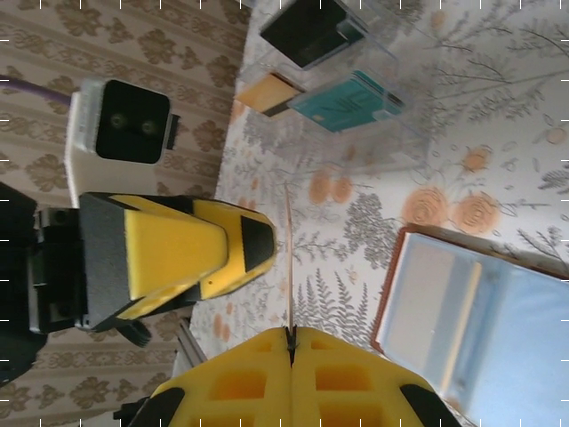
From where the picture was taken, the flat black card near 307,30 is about 28 centimetres away.
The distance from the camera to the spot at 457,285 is 23 centimetres.
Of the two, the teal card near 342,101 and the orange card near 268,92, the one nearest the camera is the teal card.
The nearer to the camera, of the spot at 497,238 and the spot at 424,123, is the spot at 497,238.
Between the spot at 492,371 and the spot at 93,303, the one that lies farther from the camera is the spot at 492,371.
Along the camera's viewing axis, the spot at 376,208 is 31 centimetres out.
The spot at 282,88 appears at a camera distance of 34 centimetres.
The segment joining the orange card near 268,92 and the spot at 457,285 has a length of 25 centimetres.
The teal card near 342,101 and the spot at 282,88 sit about 8 centimetres from each other.
